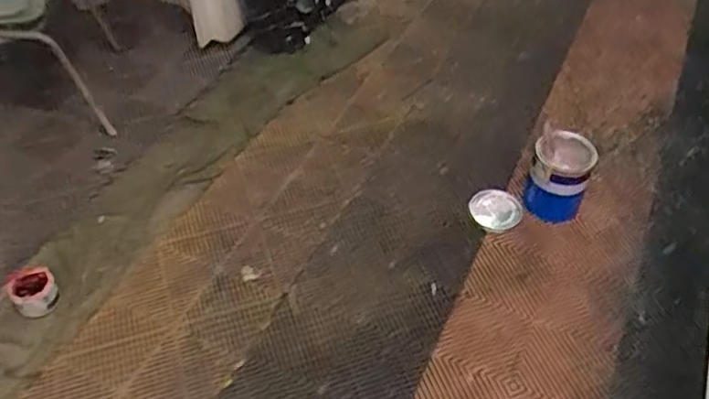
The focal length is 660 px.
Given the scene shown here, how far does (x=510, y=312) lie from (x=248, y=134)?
101.4 cm

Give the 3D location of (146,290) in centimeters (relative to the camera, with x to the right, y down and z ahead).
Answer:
(-54.5, 23.8, 172.5)

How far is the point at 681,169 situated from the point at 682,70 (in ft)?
1.762

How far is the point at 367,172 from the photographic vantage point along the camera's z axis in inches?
78.92

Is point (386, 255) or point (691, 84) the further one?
point (691, 84)

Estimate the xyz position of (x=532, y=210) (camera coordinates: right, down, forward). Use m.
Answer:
(0.511, 0.033, 1.893)

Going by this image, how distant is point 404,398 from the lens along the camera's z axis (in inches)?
60.11

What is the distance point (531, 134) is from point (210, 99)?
1.103 m

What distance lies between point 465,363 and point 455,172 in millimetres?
637

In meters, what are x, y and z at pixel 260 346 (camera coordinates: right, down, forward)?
(-0.231, 0.361, 1.621)

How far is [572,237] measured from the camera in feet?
6.034

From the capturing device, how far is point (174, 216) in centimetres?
190.7

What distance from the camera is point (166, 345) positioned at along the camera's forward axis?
1.620 metres

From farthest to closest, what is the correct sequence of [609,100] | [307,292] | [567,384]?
1. [609,100]
2. [307,292]
3. [567,384]

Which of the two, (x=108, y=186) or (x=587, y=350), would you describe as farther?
(x=108, y=186)

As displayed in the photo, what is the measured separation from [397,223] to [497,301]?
0.361 metres

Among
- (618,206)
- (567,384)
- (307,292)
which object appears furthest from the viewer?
(618,206)

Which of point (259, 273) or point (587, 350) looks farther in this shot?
point (259, 273)

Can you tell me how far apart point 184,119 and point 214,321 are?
898mm

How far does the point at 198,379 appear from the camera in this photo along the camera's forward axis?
5.146 feet

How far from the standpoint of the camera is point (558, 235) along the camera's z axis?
1837 mm

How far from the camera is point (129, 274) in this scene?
1.769 metres

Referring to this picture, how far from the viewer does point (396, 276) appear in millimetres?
1756
